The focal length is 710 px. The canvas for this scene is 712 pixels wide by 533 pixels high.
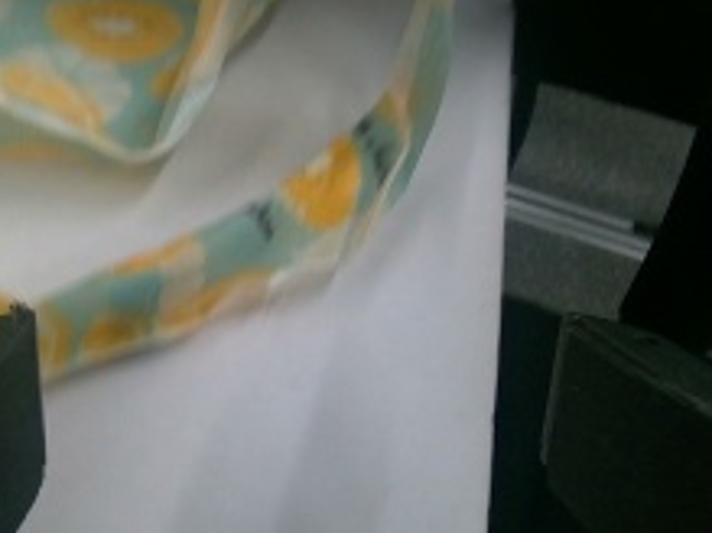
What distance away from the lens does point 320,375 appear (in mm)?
176

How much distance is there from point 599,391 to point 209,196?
0.461ft

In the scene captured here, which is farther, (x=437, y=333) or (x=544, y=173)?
(x=544, y=173)

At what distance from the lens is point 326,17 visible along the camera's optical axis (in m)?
0.291

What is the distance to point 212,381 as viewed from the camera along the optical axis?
165mm

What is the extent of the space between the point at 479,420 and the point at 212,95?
0.450ft

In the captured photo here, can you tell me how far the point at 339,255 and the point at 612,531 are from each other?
126 mm

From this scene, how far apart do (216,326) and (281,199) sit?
0.129 ft

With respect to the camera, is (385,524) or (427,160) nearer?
(385,524)

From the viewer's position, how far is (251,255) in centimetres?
18.3

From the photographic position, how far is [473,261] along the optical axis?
0.219m

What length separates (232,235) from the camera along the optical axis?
179 millimetres

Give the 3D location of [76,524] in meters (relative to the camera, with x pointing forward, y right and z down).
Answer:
(0.133, -0.056, 0.053)

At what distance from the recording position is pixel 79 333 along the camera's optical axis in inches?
6.15

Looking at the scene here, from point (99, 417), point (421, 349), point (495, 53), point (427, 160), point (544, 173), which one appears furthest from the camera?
point (544, 173)

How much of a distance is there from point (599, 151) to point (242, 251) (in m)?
1.598

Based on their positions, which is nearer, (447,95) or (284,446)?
(284,446)

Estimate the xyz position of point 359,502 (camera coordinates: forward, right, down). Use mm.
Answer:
(156, 0, 52)

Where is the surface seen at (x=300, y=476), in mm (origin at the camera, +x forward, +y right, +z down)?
(156, -12, 47)

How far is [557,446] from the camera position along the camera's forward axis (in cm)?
9.8

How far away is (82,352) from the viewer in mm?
157

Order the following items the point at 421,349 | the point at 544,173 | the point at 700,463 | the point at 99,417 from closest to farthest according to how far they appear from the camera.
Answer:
the point at 700,463, the point at 99,417, the point at 421,349, the point at 544,173

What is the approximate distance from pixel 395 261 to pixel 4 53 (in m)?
0.146
